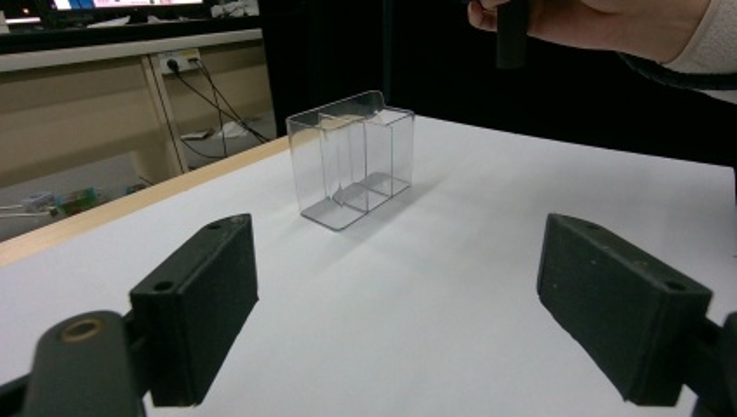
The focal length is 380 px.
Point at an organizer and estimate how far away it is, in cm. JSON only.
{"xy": [351, 136], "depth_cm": 33.3}
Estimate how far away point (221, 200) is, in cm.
42.6
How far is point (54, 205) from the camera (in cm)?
172.8
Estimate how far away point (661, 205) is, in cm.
39.7
